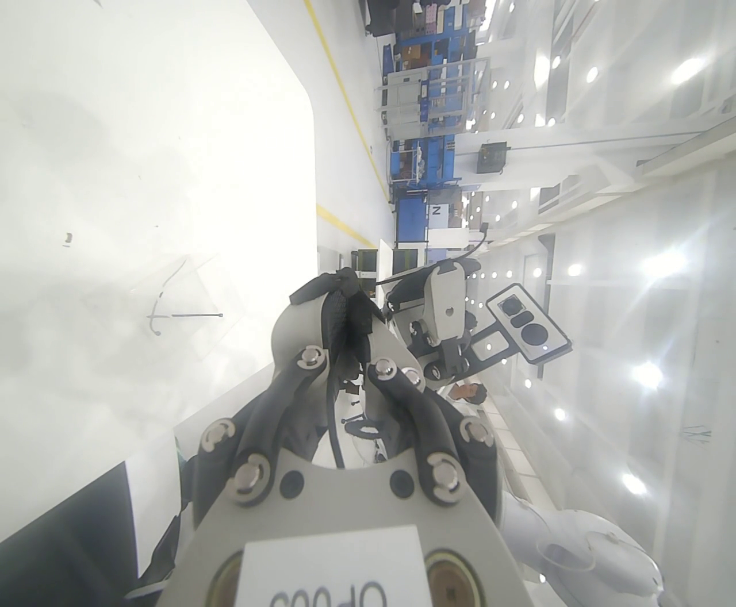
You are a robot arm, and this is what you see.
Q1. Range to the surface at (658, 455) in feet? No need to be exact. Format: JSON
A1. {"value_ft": 11}

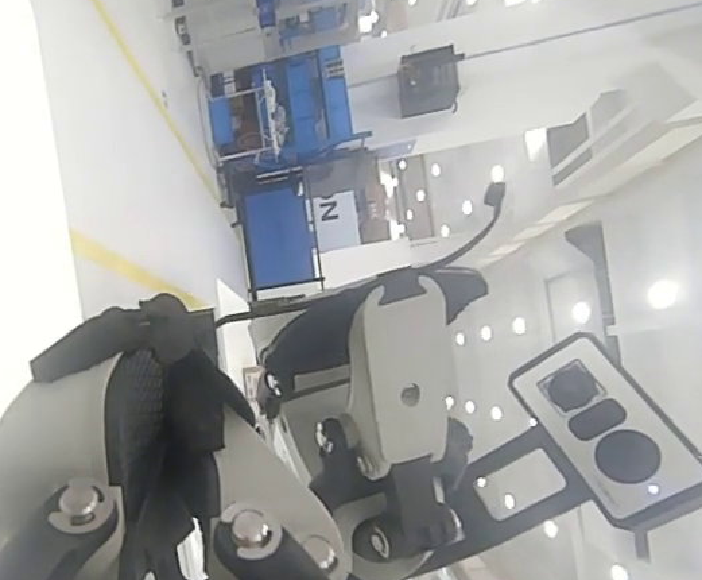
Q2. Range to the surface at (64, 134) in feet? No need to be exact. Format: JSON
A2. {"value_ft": 8}

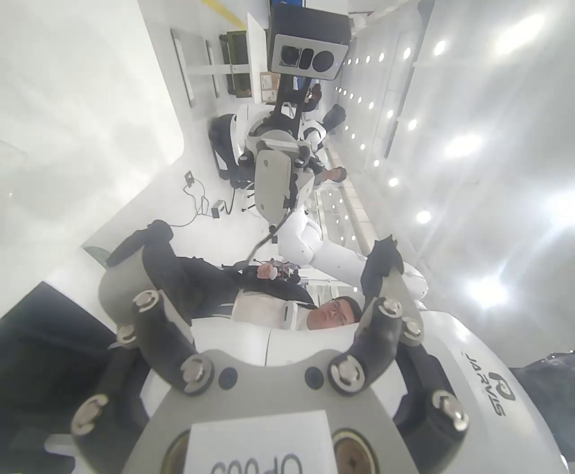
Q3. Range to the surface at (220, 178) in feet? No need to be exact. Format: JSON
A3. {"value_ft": 8}

